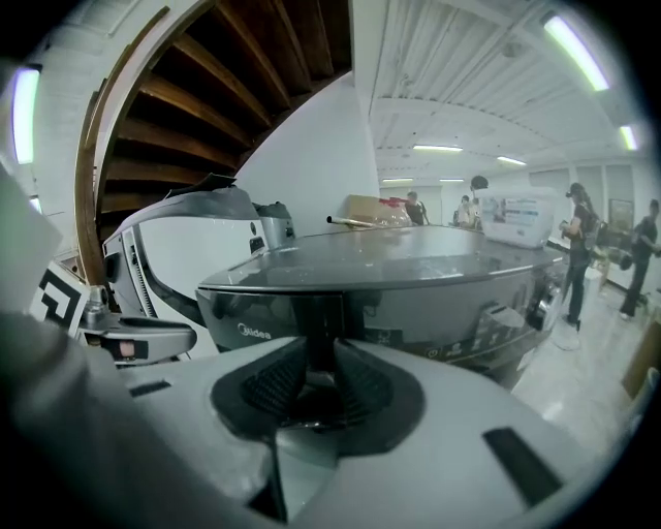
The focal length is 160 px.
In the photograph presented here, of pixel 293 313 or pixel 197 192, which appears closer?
pixel 293 313

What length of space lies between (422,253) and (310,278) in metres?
0.142

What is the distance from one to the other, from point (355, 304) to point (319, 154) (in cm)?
162.2

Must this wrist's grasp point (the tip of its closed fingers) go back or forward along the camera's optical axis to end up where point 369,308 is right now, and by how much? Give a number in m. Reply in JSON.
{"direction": "forward", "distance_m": 0.020}

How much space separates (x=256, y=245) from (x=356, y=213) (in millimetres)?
1008

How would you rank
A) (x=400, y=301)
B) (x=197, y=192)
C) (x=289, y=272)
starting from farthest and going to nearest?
(x=197, y=192), (x=289, y=272), (x=400, y=301)

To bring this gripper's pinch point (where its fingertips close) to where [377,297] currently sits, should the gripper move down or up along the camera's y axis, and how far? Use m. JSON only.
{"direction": "up", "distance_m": 0.026}

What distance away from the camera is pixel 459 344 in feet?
0.382

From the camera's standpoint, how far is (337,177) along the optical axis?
140.1cm

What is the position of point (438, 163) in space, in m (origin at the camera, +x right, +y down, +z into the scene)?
(3.149, -2.732, 3.203)

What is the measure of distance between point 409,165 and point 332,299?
5.030m

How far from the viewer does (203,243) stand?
363 millimetres

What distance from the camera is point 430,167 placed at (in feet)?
11.393

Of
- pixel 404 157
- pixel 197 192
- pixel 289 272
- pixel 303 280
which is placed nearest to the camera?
pixel 303 280

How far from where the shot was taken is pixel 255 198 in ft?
4.666

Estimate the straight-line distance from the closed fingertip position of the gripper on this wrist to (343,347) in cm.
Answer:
2.4

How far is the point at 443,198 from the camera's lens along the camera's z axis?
4327mm

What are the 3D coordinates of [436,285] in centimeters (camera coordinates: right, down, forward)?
(9.5, 1.7, 11.2)

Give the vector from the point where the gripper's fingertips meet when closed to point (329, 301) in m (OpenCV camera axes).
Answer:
(0.014, -0.021, 0.029)

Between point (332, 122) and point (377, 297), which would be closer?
point (377, 297)

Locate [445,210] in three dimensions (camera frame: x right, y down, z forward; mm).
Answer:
(4268, -1883, 4398)

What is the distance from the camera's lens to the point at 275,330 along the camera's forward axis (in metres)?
0.140

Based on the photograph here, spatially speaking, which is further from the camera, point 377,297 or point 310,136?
point 310,136

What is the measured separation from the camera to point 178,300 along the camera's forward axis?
351 millimetres

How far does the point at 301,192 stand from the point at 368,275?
1.486m

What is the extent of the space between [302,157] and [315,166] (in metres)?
0.159

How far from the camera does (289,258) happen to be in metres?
0.236
